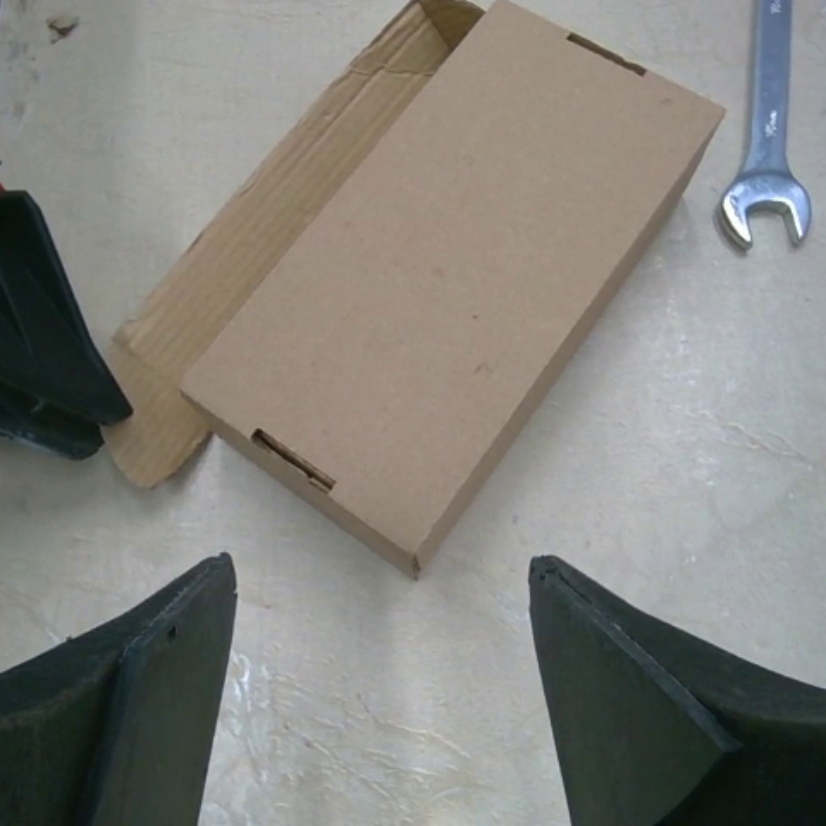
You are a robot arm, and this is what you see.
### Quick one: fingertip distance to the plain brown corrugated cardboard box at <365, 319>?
The fingertips are 10.3 cm from the plain brown corrugated cardboard box at <365, 319>.

